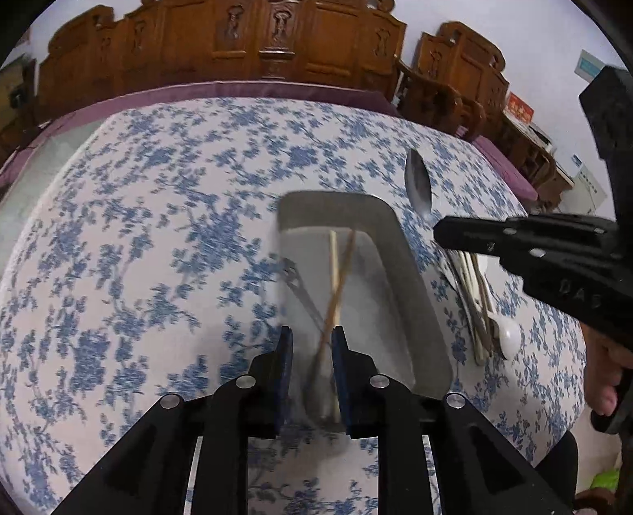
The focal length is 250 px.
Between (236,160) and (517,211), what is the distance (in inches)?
25.35

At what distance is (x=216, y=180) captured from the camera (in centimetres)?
30.8

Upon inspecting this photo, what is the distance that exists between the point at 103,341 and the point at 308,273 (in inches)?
8.66

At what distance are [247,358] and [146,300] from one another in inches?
4.49

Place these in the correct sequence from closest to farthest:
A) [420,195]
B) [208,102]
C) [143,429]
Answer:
1. [143,429]
2. [420,195]
3. [208,102]

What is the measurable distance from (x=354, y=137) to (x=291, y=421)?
0.47 m

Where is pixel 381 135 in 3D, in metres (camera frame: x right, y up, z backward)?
(0.140, 0.267, -0.487)

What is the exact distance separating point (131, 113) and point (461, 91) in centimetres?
156.3

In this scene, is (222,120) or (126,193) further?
(222,120)

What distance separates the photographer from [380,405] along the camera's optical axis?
6.8 centimetres

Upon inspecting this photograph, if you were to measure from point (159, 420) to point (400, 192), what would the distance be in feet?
1.29

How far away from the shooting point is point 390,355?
0.22m

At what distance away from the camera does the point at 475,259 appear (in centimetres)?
30.9

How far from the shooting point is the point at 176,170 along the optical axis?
1.011 ft

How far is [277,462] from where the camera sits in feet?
0.48

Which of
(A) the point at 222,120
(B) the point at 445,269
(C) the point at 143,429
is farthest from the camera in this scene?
(A) the point at 222,120

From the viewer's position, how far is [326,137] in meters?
0.42

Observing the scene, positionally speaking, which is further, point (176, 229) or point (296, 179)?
point (296, 179)

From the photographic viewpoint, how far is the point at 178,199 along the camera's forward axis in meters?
0.28

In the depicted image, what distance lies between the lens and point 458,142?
62.6cm

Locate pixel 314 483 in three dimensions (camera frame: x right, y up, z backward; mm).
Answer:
(-1, -178, -138)

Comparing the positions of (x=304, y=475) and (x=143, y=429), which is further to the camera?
(x=304, y=475)

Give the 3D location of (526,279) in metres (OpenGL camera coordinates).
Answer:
(0.089, -0.008, -0.078)
